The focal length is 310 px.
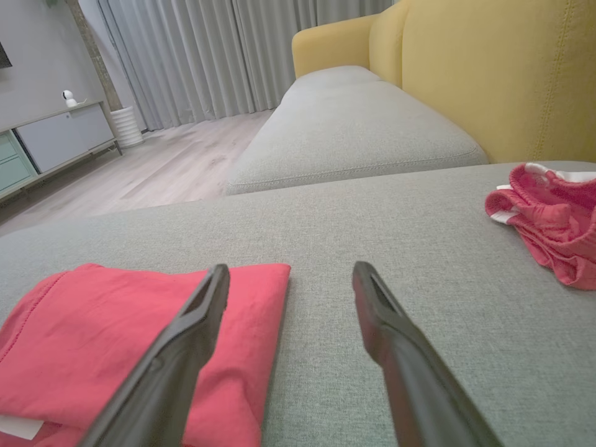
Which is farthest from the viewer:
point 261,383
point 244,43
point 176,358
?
point 244,43

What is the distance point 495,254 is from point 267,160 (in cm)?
51.2

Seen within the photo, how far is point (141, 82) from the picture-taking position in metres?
3.723

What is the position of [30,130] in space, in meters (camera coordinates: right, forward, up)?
(-1.816, 2.008, 0.640)

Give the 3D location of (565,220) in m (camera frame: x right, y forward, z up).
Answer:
(0.191, 0.220, 0.002)

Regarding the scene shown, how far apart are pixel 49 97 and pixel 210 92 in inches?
65.07

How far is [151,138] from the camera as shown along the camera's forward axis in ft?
11.528

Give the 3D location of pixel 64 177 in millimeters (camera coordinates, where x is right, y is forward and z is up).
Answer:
(-1995, 2542, 394)

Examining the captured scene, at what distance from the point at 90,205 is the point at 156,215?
5.500 ft

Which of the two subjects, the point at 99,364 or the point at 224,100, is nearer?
the point at 99,364

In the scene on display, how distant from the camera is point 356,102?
1004mm

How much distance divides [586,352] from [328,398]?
0.154 metres

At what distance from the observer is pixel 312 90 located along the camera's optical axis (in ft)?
4.871

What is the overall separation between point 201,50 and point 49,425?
4.028m

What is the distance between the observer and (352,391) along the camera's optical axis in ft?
0.571

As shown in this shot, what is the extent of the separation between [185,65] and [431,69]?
3376mm

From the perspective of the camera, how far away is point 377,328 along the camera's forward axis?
8.1 cm

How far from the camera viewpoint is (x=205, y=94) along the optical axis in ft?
12.199

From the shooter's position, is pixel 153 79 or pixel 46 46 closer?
pixel 46 46

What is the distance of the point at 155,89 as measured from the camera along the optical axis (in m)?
3.748

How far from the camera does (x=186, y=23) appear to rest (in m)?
3.387

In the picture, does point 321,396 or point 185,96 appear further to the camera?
point 185,96

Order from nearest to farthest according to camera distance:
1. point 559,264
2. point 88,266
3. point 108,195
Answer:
point 559,264
point 88,266
point 108,195
